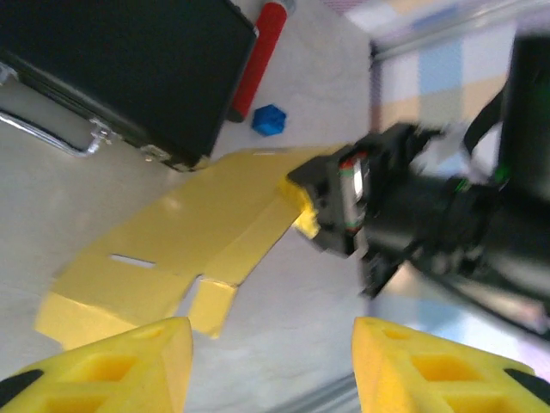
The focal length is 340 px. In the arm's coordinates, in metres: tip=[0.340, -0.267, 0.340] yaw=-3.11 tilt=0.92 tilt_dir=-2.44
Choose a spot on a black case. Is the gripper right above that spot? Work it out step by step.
Black case: pixel (149, 68)
Spot straight below the gripper: (27, 261)
Error right in the image ≈ 0.081 m
Error up in the image ≈ 0.188 m
Image right, in the arm's axes = (cos(yaw), sin(yaw)) = (cos(-3.11), sin(-3.11)) = (-1.000, -0.032)
Image up, in the arm's axes = (-sin(yaw), cos(yaw)) = (0.032, -1.000)
Move = error right · image right + error up · image up = 0.081 · (-1.000, -0.032) + 0.188 · (0.032, -1.000) = (-0.075, -0.191) m
Target = tip + move = (0.340, -0.267) + (-0.075, -0.191) = (0.265, -0.458) m
Length of the move = √((-0.075)² + (-0.191)²) = 0.205 m
Lined up (within 0.02 m)? 0.205 ≥ 0.02, so no
